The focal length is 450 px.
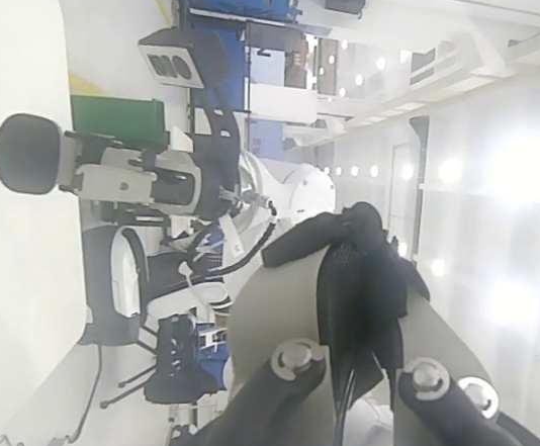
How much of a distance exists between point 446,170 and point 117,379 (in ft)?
23.409

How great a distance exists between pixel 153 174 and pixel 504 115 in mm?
8747

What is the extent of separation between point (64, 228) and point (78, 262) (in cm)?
9.0

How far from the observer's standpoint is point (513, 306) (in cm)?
698.5

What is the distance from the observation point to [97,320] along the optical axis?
301.8 cm

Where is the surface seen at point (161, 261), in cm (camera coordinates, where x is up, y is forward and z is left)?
(-32.5, 371.7, 76.6)

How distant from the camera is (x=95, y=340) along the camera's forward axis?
3.090m

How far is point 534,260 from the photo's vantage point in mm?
6803

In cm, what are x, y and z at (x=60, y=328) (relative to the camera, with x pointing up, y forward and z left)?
(-18.7, 85.8, 33.9)

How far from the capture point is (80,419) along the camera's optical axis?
3195 mm

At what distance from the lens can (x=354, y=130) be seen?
9.033 m

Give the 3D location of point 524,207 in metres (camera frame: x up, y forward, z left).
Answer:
(0.262, 7.116, -4.452)

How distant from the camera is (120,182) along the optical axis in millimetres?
378

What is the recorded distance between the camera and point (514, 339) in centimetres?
690.5

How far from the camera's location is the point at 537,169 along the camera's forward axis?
7.024 metres
